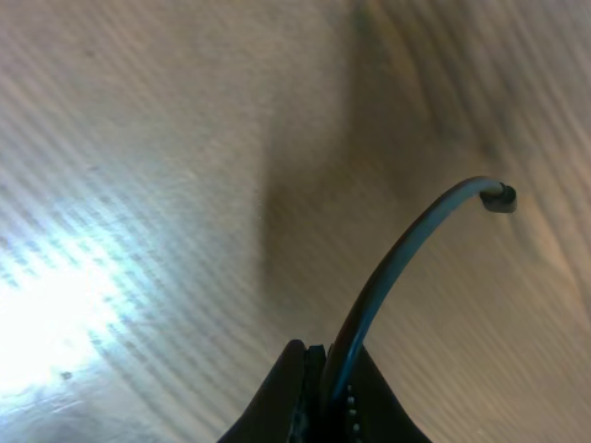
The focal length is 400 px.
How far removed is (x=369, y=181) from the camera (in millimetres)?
184

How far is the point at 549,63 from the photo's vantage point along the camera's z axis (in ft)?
0.636

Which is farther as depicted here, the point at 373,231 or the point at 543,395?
the point at 543,395

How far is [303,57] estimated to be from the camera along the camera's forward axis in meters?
0.173

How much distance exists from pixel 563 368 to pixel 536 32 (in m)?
0.183

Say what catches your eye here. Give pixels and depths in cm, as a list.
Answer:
- small plug [499, 196]: 19.5 cm

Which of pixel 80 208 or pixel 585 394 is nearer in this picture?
pixel 80 208

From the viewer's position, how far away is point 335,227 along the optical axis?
0.183m

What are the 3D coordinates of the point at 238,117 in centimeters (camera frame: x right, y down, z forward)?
(-2.4, -4.4, 17.1)

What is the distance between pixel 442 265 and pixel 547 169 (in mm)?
77

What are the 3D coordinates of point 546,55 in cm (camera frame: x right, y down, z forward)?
(12.8, -8.5, 19.3)

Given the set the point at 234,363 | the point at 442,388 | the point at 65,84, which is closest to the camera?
the point at 65,84

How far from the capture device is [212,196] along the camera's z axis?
0.172m

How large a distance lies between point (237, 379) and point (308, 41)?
0.503 feet

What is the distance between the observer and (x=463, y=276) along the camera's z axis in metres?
0.197

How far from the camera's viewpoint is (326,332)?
188 mm

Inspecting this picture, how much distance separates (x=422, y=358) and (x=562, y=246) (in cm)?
9.8

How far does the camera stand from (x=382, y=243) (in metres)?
0.188
